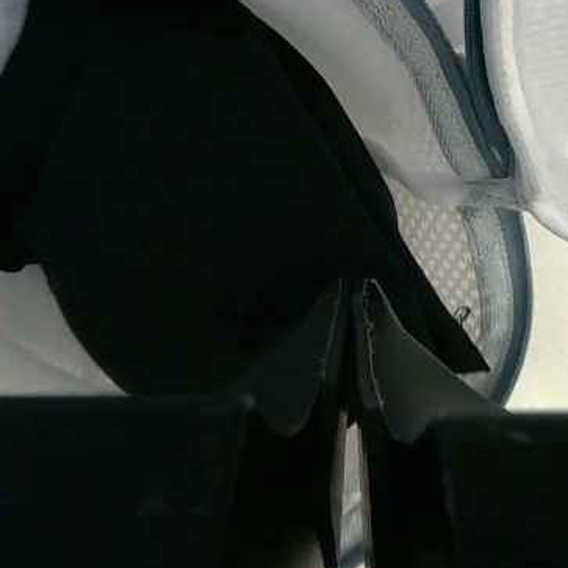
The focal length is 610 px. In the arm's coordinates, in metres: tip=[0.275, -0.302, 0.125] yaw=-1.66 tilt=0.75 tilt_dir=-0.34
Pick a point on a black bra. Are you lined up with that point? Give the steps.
Black bra: at (182, 183)
Spot straight below the gripper: (316, 253)
Gap right in the image ≈ -0.042 m
Gap up in the image ≈ 0.022 m
Image right, in the arm's axes = (cos(yaw), sin(yaw)) = (cos(-1.66), sin(-1.66)) = (-0.089, -0.996)
Image up, in the arm's axes = (-sin(yaw), cos(yaw)) = (0.996, -0.089)
Move = gap right × image right + gap up × image up = -0.042 × (-0.089, -0.996) + 0.022 × (0.996, -0.089) = (0.026, 0.040) m
New position = tip + move = (0.275, -0.302) + (0.026, 0.040) = (0.301, -0.262) m
Distance to move = √(0.026² + 0.040²) = 0.048 m
Lined up (within 0.02 m)? 0.048 ≥ 0.02, so no
